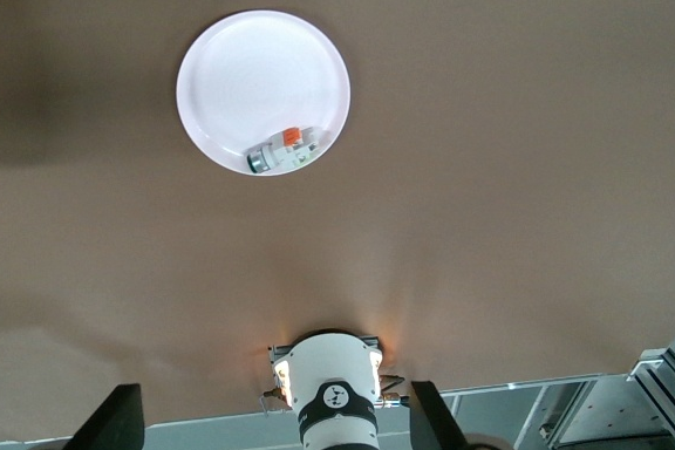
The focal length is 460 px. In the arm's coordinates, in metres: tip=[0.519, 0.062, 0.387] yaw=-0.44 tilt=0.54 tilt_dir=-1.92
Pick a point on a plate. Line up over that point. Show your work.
Plate: pixel (263, 73)
Going straight down, the gripper lands at: (270, 56)
Gap right in the image ≈ -0.009 m
Gap up in the image ≈ -0.019 m
Image right, in the arm's axes = (cos(yaw), sin(yaw)) = (cos(-0.44), sin(-0.44)) = (0.905, -0.426)
Image up, in the arm's axes = (-sin(yaw), cos(yaw)) = (0.426, 0.905)
Move = gap right * image right + gap up * image up = -0.009 * (0.905, -0.426) + (-0.019) * (0.426, 0.905) = (-0.016, -0.013) m
New position = tip + move = (0.519, 0.062) + (-0.016, -0.013) = (0.503, 0.049) m
Distance to move = sqrt((-0.016)^2 + (-0.013)^2) = 0.021 m
Lined up before the move (within 0.02 m)? 0.021 >= 0.02, so no
